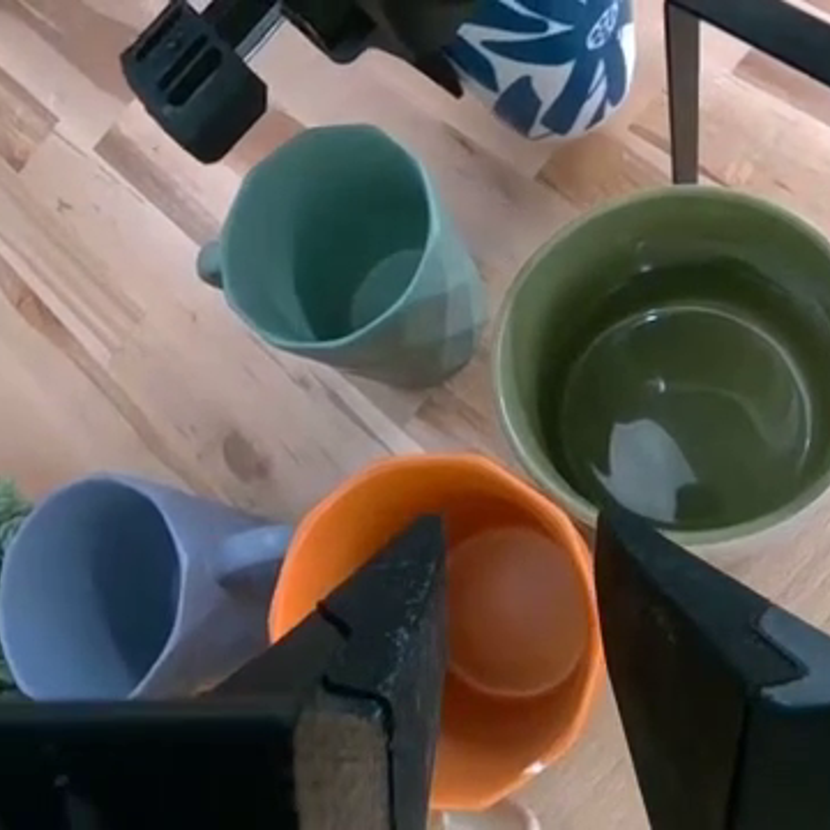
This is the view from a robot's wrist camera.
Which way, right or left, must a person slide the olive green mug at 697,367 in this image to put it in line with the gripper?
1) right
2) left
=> 2) left
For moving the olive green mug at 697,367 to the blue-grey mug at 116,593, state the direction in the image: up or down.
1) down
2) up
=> 1) down
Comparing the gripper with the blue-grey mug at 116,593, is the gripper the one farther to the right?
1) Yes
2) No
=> 1) Yes
